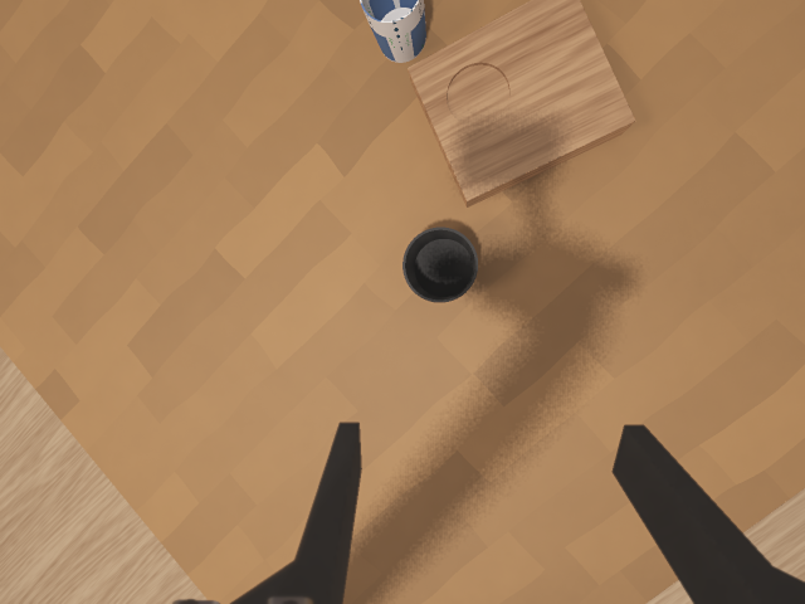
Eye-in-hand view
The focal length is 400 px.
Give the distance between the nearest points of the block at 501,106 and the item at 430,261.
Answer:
3 cm
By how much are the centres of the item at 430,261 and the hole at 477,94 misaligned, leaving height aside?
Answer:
14 cm
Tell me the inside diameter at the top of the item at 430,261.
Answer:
5 cm
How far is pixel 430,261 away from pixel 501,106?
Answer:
13 cm
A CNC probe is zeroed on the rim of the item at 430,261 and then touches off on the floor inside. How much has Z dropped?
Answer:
5 cm
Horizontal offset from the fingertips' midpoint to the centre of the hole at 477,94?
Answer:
19 cm
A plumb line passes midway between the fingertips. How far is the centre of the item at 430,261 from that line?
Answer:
6 cm
